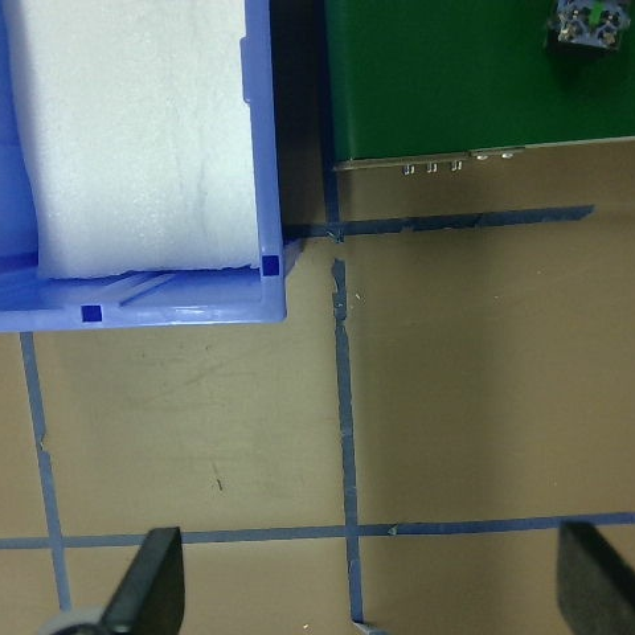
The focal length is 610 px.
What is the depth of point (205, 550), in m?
0.50
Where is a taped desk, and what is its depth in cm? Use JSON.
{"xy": [487, 369], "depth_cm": 46.1}
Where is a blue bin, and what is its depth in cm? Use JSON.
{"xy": [90, 314], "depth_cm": 31.9}
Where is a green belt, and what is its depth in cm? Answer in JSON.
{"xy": [459, 78], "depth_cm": 35.4}
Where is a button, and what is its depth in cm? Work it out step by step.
Position in the image: (586, 23)
Opposite edges: (549, 25), (629, 25)
Span in pixels = 629 − 549 = 80 px
Real span ≈ 4.5 cm
Depth = focal length × real span ÷ span in pixels = 610 × 4.5 ÷ 80 = 34.3 cm
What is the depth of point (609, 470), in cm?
47.3
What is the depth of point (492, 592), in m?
0.50
